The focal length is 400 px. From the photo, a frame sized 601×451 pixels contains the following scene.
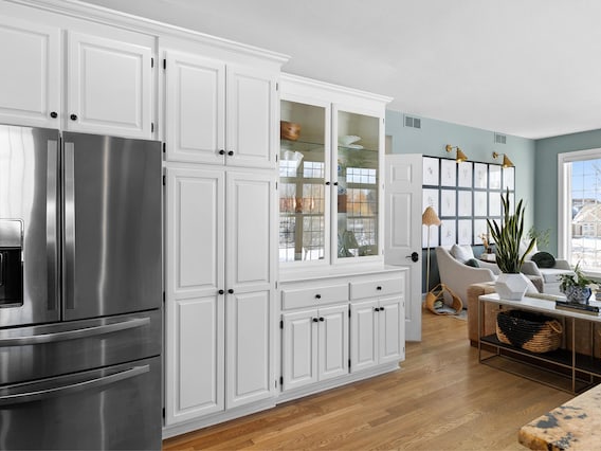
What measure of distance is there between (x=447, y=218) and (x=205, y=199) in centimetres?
492

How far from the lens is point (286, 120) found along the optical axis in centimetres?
299

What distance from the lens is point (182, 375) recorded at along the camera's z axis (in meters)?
2.31

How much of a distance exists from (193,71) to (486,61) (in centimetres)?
300

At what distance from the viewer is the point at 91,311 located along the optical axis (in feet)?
6.36

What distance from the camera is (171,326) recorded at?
2.28 m

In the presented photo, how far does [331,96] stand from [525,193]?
19.6ft

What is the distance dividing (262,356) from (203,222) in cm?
98

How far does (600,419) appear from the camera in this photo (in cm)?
73

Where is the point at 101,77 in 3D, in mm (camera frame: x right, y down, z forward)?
(-1062, -786, 2075)

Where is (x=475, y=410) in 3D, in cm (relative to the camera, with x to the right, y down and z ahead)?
(121, 128, 279)

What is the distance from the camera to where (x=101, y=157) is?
1.96 metres

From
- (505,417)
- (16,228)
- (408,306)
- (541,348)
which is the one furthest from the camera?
(408,306)

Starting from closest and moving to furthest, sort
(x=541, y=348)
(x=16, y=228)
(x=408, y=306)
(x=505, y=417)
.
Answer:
(x=16, y=228) → (x=505, y=417) → (x=541, y=348) → (x=408, y=306)

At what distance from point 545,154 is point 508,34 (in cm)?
525

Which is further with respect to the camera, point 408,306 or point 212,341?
point 408,306

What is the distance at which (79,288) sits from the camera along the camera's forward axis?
6.26 ft

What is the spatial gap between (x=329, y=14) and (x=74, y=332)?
265 cm

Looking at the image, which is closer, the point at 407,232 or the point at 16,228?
the point at 16,228

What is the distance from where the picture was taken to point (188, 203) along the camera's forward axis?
234 centimetres

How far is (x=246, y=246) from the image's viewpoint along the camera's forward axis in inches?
101

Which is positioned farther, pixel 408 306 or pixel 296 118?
pixel 408 306

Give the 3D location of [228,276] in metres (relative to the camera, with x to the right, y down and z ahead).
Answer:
(-0.46, 0.32, 2.49)
